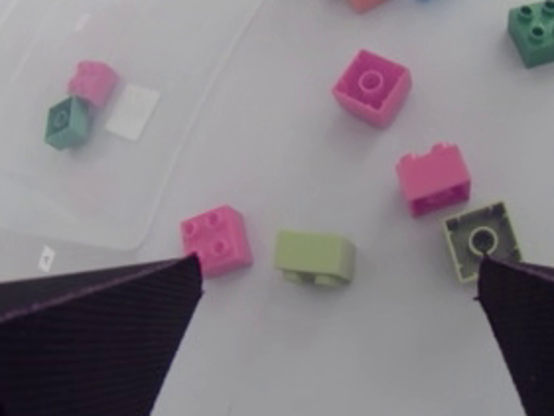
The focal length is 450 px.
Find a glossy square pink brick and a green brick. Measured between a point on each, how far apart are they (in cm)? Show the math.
Glossy square pink brick: pixel (213, 233), depth ≈ 23.1 cm
Green brick: pixel (539, 26), depth ≈ 22.5 cm
Gap in the image plane ≈ 21.2 cm
Depth gap = 23.1 - 22.5 = 0.6 cm
Total distance = √(gap in the image plane² + depth gap²) = √(21.2² + 0.6²) = 21.2 cm
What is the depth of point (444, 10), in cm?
27.1
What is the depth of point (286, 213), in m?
0.245
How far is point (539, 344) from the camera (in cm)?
7.4
